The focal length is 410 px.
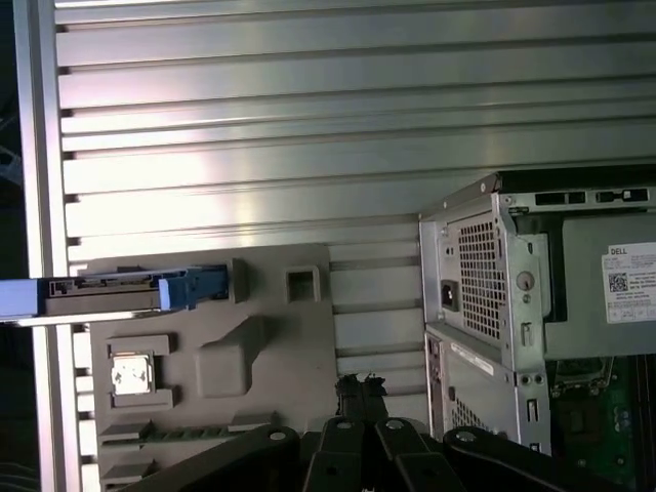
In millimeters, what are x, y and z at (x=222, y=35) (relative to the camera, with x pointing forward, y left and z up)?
(374, 97, 200)

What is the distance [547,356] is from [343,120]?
260mm

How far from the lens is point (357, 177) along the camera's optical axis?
14.73 inches

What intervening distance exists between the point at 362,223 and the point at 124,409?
0.264 metres

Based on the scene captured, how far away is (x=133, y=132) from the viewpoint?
0.371m

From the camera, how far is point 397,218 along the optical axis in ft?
1.228

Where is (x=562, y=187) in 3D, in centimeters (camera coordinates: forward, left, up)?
(20.9, -12.2, 3.3)

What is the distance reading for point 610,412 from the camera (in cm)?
35.8

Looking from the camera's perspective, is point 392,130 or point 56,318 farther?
point 392,130

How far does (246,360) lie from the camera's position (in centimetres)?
22.9

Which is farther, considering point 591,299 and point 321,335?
point 321,335

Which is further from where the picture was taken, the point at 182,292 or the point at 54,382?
the point at 54,382

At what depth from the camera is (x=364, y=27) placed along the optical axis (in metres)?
0.377

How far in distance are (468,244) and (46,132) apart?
38.2 cm

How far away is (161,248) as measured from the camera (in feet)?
1.210

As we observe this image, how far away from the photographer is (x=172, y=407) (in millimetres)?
355

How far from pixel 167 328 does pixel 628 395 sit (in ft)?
1.363
